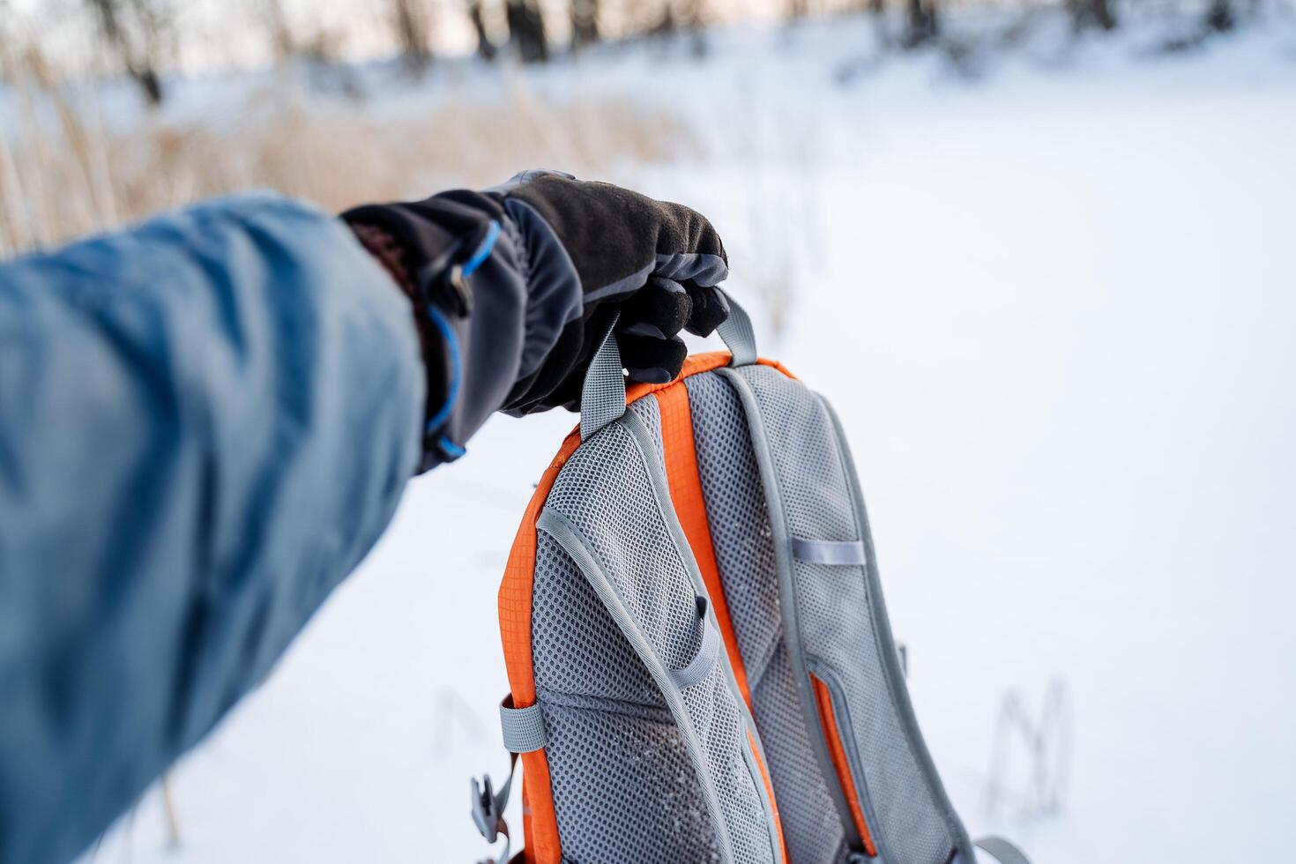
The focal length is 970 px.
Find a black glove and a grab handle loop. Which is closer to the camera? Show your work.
Black glove: pixel (543, 290), depth ≈ 49.3 cm
Grab handle loop: pixel (614, 383), depth ≈ 59.8 cm
Compare the depths: 49.3 < 59.8
Closer: black glove
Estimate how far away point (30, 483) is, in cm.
28.8
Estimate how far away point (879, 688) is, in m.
0.695
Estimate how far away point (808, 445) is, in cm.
67.6
